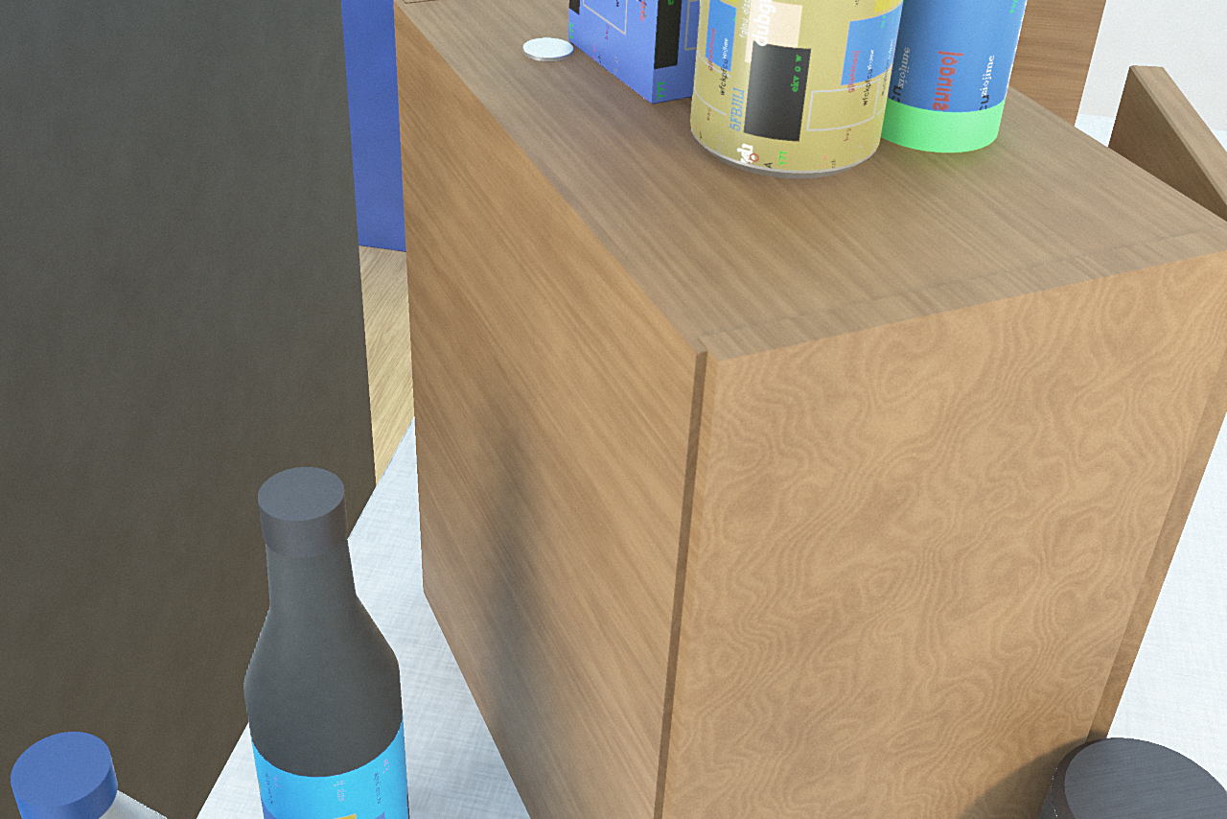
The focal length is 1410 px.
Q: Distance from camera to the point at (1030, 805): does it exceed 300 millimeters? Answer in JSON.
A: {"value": true}
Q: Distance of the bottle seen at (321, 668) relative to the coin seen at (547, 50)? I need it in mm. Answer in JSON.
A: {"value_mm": 251}
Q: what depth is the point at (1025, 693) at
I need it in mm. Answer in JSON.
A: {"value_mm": 544}
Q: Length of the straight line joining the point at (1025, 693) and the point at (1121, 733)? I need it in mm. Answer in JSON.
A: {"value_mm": 217}
